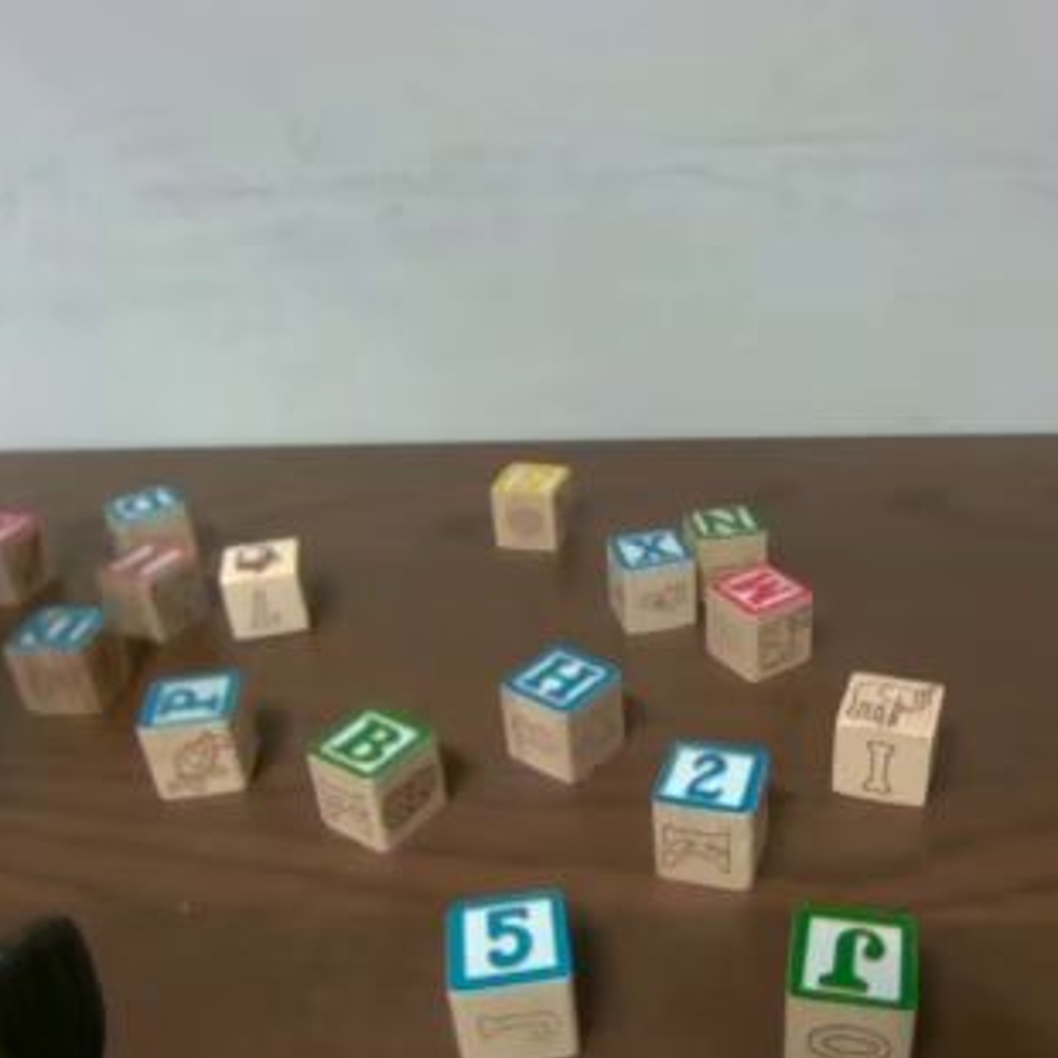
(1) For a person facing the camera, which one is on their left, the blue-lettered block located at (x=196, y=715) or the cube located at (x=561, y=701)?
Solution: the cube
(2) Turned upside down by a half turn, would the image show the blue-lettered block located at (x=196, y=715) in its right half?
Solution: yes
